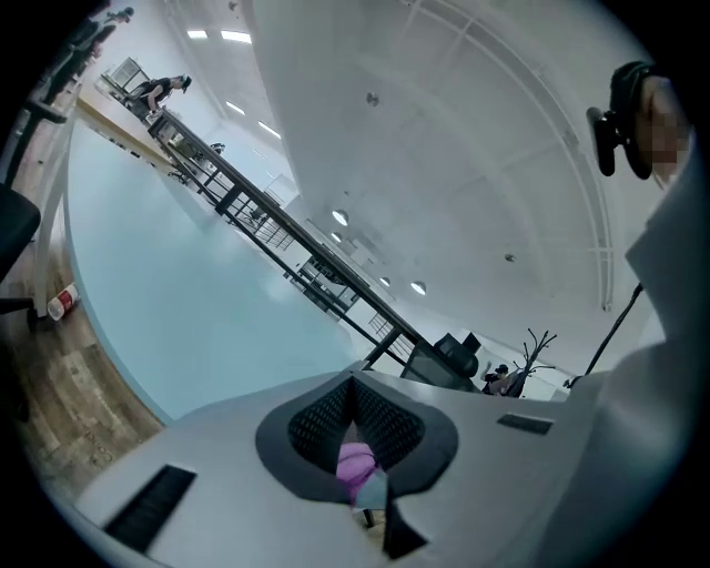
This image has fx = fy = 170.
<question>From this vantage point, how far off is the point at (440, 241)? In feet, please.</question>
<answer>13.1ft.</answer>
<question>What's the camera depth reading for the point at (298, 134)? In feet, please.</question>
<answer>8.4ft.</answer>
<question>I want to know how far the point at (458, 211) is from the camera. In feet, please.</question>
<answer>9.7ft.</answer>
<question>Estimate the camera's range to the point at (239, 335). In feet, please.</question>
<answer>0.8ft.</answer>
